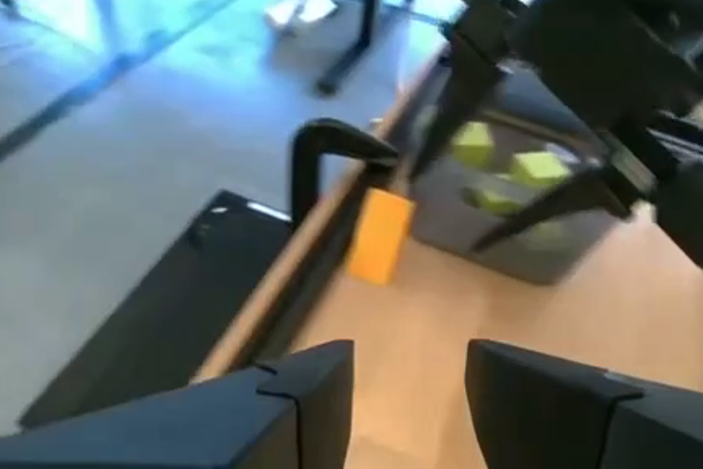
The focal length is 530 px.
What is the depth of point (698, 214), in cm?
21.1
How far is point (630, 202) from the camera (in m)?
0.227
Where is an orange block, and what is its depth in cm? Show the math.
Position in the image: (383, 227)
Opposite edges: (367, 279), (392, 194)
Span in the image = √((392 − 367)² + (279 − 194)²) = 89 px
Physical span ≈ 5.9 cm
Distance from the camera = focal length × physical span / span in the image = 530 × 5.9 / 89 = 35.1 cm
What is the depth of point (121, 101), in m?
1.760
